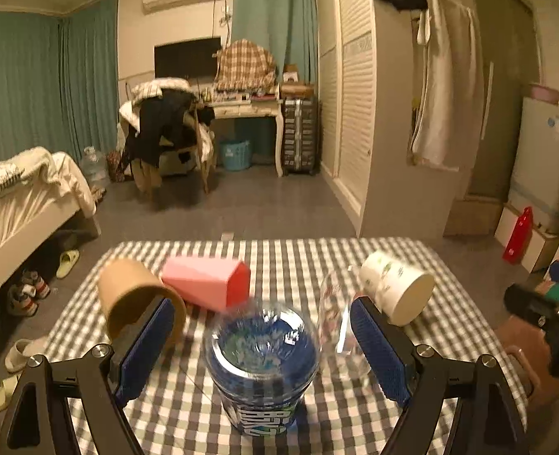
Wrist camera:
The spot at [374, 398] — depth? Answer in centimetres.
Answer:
18.8 cm
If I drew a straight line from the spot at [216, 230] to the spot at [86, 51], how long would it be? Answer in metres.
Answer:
3.044 m
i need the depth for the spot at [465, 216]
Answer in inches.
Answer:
53.8 in
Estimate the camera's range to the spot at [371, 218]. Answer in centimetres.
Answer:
133.9 cm
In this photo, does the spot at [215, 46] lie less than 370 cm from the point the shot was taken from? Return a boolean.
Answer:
true
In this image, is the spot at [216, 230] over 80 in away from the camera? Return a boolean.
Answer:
false
